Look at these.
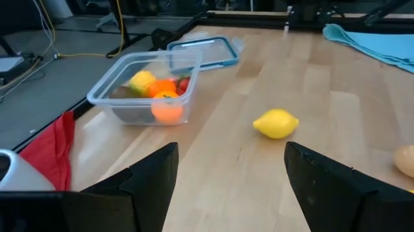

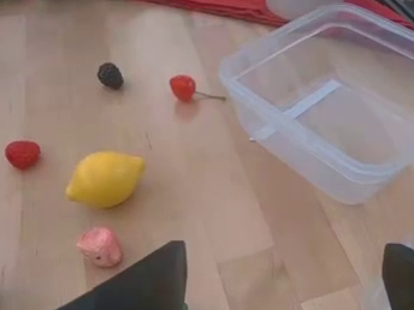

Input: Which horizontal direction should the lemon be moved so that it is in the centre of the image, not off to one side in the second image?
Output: right
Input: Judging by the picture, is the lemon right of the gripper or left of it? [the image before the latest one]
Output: right
